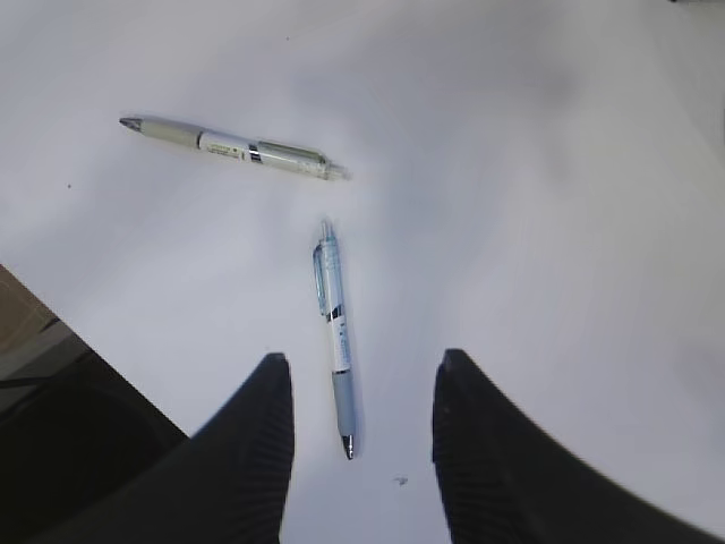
Q: distance between the surface at (621, 145) and the surface at (561, 328)? A rough figure will do.
=> roughly 12 cm
What's the distance from my viewpoint to the surface at (466, 98)? A rough figure will do.
=> roughly 35 cm
what is distance of the surface at (35, 37) to the camera
A rough figure will do.
=> roughly 38 cm
